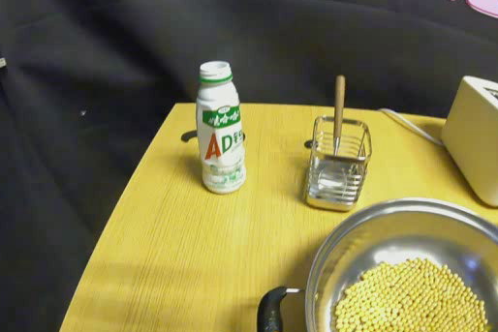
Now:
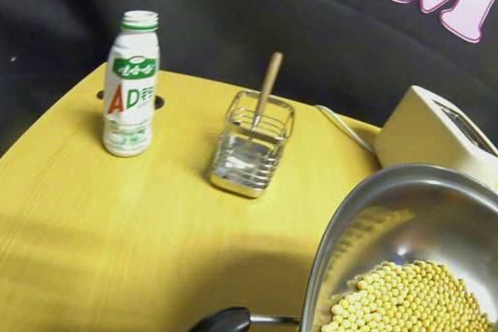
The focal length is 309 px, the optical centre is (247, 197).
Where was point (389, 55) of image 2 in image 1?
[434, 47]
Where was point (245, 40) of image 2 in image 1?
[301, 58]
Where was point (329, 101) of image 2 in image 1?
[392, 102]
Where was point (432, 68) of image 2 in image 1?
[476, 51]
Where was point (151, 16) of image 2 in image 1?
[224, 67]
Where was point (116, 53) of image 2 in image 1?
[203, 106]
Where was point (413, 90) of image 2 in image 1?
[465, 81]
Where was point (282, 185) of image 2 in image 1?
[369, 194]
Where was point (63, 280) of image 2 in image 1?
[201, 310]
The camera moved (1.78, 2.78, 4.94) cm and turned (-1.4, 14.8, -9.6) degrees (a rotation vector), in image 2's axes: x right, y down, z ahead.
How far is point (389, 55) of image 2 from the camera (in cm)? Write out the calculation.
In image 1: (434, 47)
Lens distortion: too large to triangulate
Depth ~ 61.1 cm
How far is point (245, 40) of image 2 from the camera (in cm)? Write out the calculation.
In image 1: (301, 58)
Lens distortion: too large to triangulate
Depth ~ 58.4 cm
